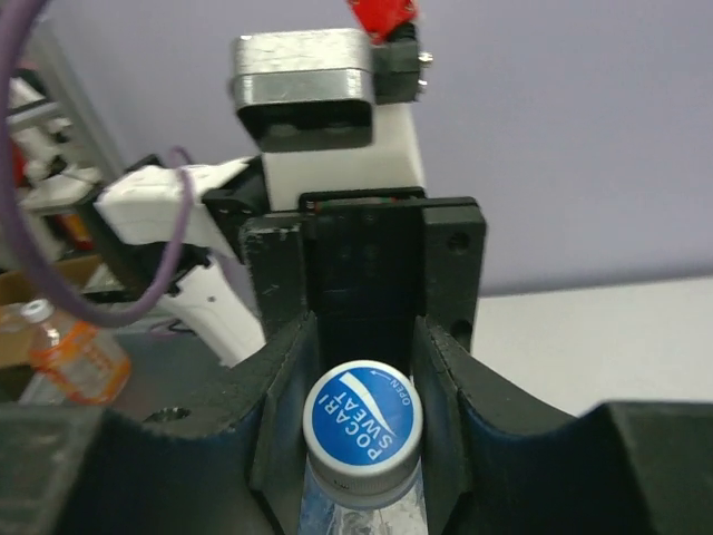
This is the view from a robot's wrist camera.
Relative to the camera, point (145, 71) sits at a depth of 0.625 meters.
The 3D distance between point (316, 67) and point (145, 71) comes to 0.583 meters.
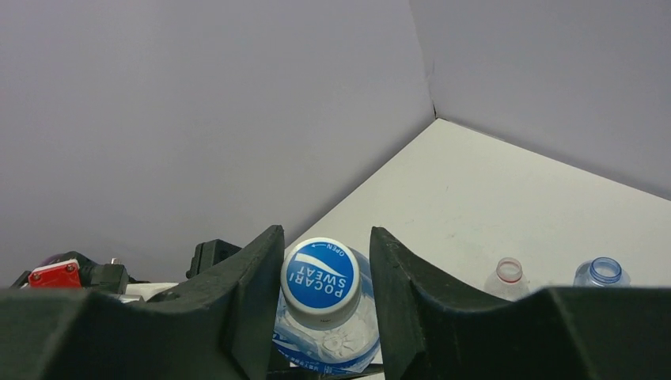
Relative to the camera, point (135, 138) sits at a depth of 0.577 meters.
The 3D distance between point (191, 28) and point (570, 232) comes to 0.752 meters.
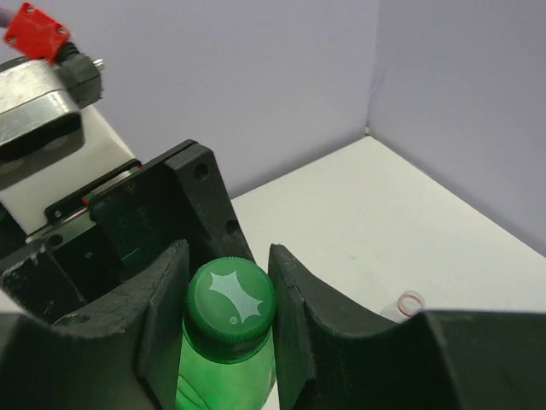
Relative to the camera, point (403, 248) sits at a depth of 0.755 meters.
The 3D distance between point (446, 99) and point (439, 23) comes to 0.142 meters.
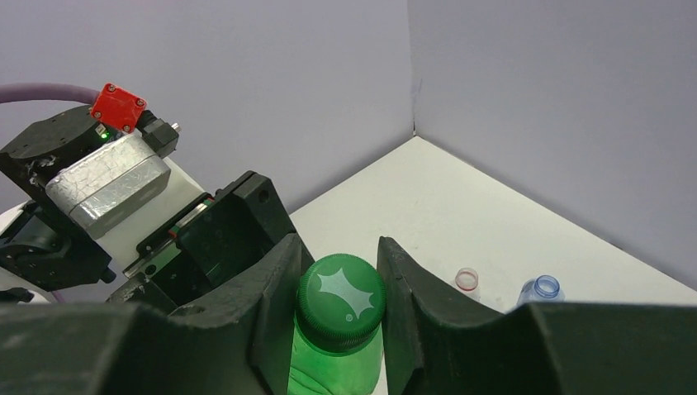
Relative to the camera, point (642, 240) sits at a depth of 0.656 meters.
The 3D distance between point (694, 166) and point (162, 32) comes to 0.834 meters.
